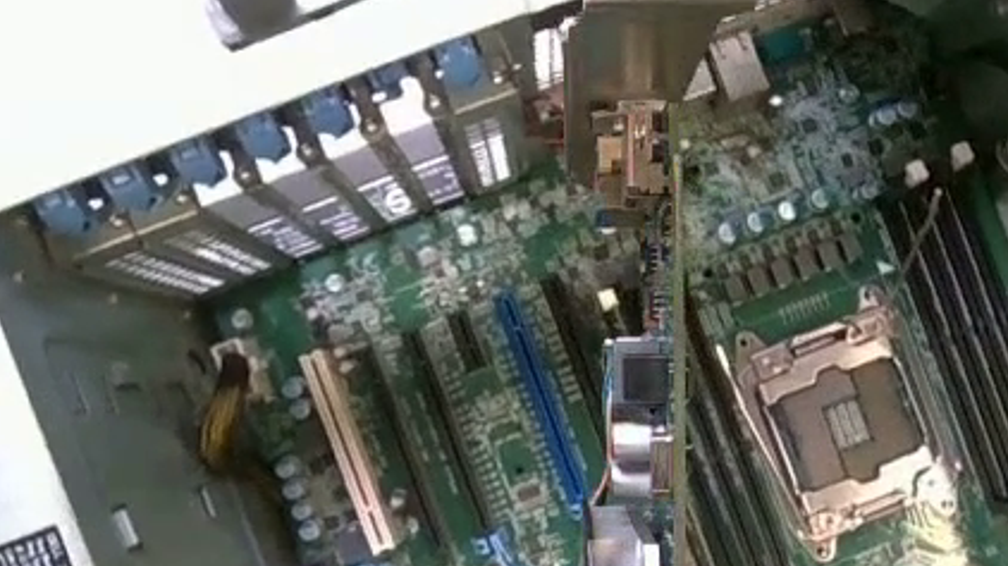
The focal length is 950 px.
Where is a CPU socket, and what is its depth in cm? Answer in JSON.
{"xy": [827, 400], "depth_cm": 39.2}
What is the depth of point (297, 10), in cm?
40.6
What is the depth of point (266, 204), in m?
0.30
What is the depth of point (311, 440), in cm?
38.9
